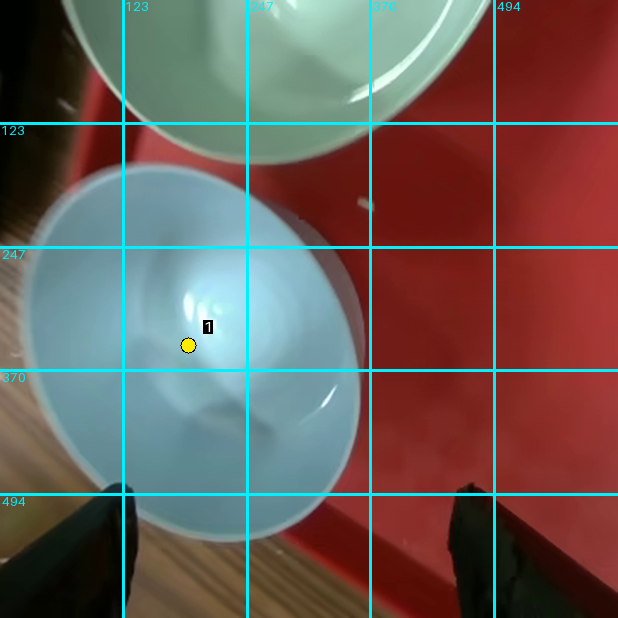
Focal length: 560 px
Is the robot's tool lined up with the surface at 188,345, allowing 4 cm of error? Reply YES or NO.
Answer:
NO
